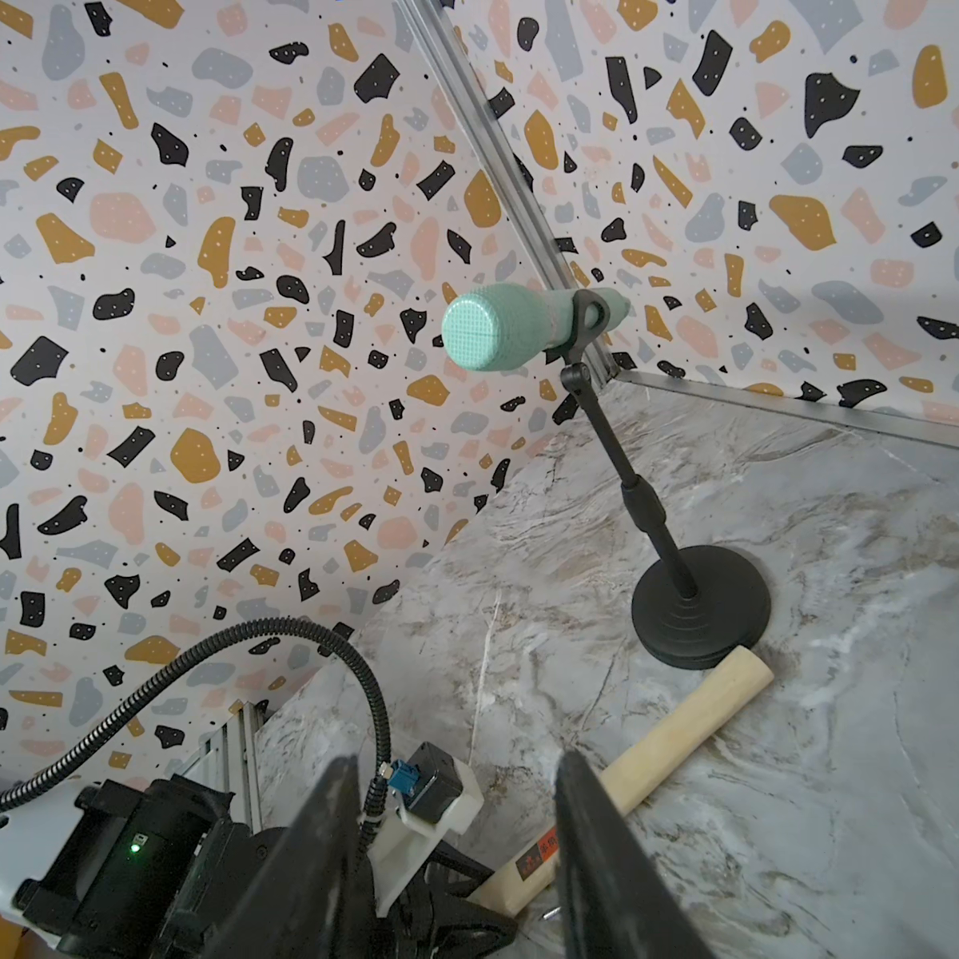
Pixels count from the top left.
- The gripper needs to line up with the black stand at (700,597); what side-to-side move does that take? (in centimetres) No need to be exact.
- 21 cm right, more or less.
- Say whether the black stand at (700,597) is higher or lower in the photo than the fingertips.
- In the photo, the black stand at (700,597) appears higher than the fingertips.
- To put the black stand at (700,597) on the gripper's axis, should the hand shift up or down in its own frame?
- Move down.
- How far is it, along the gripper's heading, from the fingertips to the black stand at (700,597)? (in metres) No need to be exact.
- The black stand at (700,597) is 0.31 m ahead.
